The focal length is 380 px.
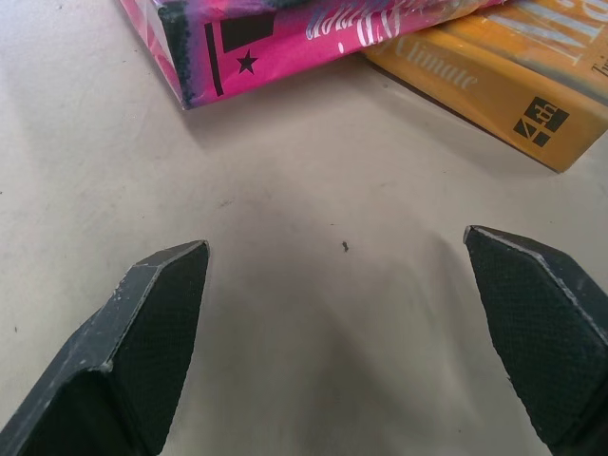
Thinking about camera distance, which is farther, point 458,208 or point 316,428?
point 458,208

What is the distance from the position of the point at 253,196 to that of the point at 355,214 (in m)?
0.034

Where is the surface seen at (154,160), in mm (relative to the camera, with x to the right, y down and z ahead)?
(-51, -24, 128)

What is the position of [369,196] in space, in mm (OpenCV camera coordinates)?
(22, -11, 127)

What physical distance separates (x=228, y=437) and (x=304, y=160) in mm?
89

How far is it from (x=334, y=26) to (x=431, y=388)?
0.357ft

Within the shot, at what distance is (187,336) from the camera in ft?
0.277

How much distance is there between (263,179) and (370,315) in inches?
2.24

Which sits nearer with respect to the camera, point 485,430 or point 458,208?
point 485,430

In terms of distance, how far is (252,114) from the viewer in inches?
5.58

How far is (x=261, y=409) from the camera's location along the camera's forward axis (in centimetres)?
9.1

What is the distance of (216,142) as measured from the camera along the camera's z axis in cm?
13.3

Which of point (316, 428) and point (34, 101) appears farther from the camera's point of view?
point (34, 101)

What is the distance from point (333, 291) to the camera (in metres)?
0.109

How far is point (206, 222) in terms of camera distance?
11.7 centimetres

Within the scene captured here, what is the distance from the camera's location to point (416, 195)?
12.9 cm

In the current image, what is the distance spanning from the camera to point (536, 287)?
0.072 meters

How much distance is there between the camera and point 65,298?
0.101 metres

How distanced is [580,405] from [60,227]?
13.3 centimetres

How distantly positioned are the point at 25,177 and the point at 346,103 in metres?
0.117

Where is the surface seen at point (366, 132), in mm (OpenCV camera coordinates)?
(24, -37, 143)
